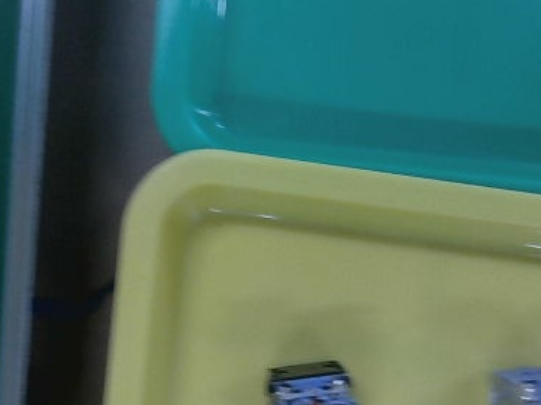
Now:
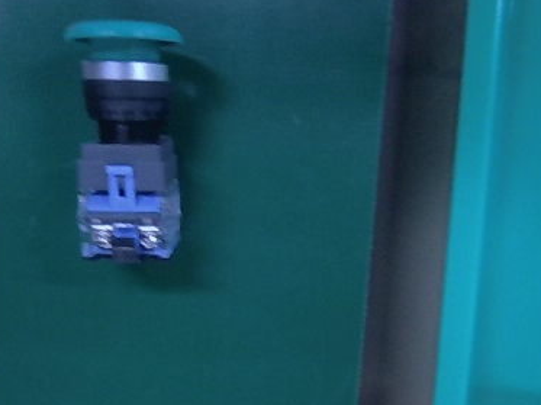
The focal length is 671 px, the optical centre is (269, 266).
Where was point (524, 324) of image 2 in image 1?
[269, 19]
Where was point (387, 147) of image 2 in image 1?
out of view
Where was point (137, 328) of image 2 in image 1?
out of view
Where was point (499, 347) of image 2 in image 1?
[244, 45]
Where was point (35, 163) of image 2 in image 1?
out of view
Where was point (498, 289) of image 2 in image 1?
out of view
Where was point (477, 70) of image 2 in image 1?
out of view
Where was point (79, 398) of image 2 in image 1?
out of view
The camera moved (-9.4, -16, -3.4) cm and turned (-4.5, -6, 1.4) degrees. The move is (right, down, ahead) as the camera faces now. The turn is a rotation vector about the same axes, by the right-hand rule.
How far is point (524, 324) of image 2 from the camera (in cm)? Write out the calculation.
In image 1: (269, 19)
Lens distortion: small
Corrected for the turn = (269, 19) rotated by (4.5, 6, -1.4) degrees = (334, -45)
Parallax in y = -45 − 324 = -369 px
Pixels from centre = -45 − 266 = -311 px
Depth = (focal length × move down − pixels from centre × move ahead) ÷ parallax = (671 × (-16) − (-311) × (-3.4)) ÷ (-369) = (-10736 − 1057.4) ÷ (-369) = -11793.4 ÷ (-369) = 32.0 cm
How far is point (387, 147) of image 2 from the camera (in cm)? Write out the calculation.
In image 1: out of view, so can't triangulate
Estimated depth ≈ 31.4 cm
